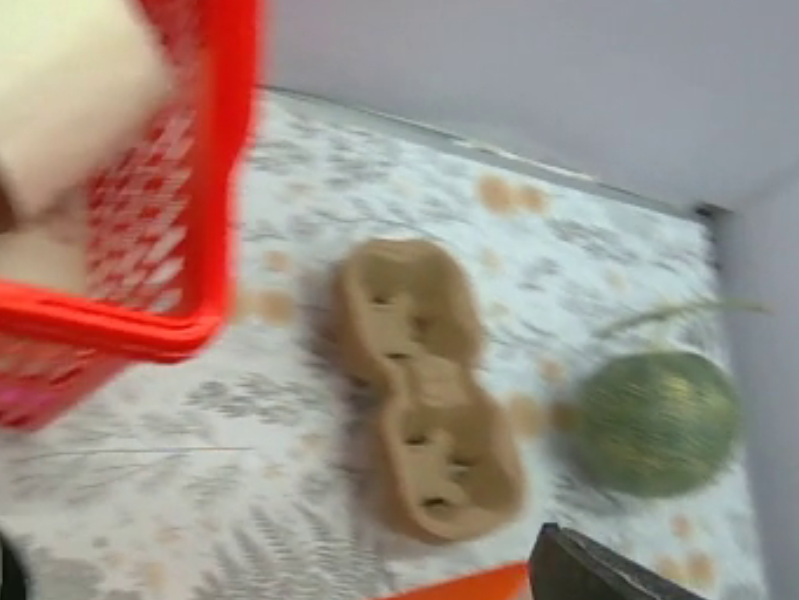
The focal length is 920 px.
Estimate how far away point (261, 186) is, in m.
0.697
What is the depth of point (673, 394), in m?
0.649
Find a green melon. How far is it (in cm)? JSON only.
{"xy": [659, 411], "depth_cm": 64.9}
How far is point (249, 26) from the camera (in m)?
0.420
